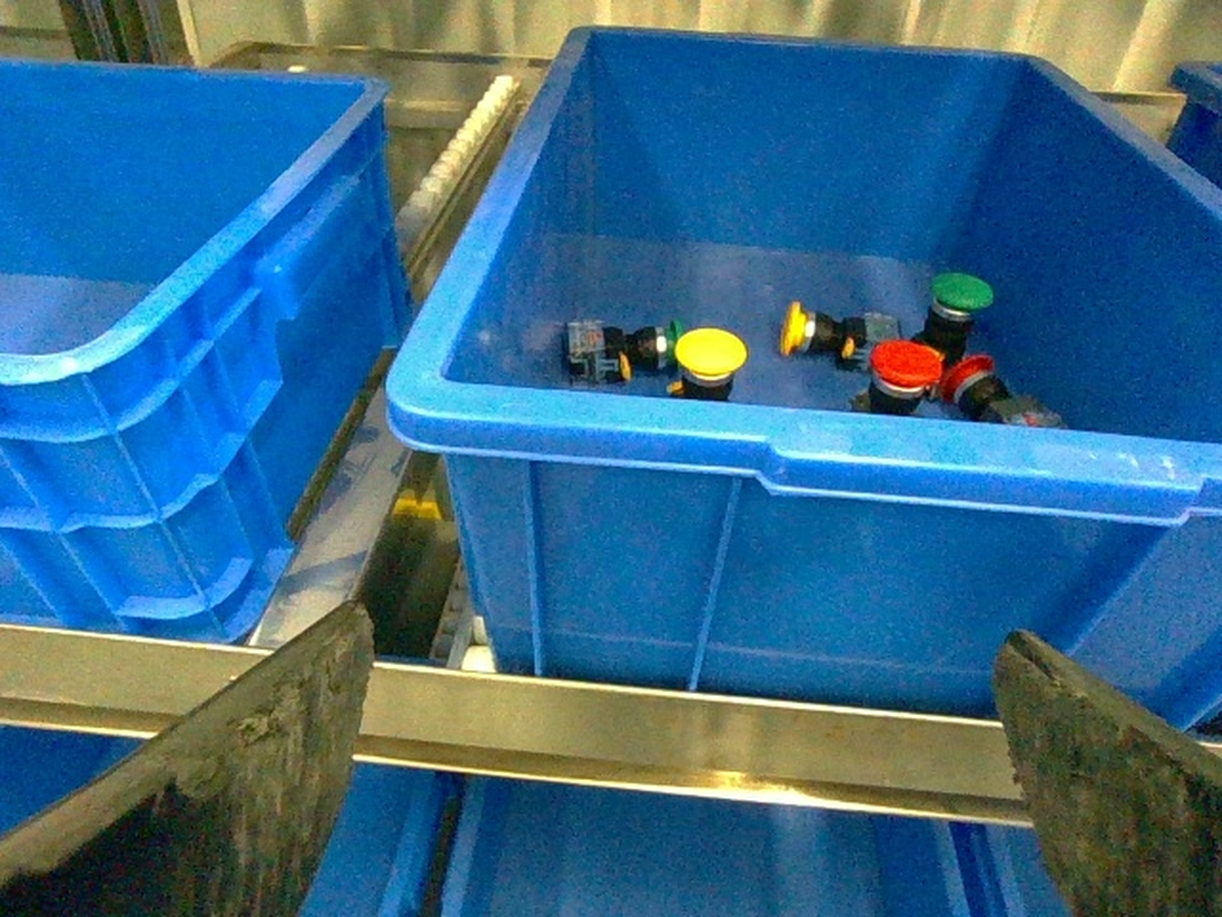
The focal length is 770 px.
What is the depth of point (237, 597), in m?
0.34
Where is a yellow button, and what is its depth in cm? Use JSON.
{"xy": [707, 352], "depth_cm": 44.7}
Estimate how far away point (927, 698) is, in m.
0.33
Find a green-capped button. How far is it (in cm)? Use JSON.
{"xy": [961, 291], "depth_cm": 52.2}
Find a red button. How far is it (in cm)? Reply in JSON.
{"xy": [905, 363], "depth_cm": 46.8}
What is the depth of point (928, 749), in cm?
31.2
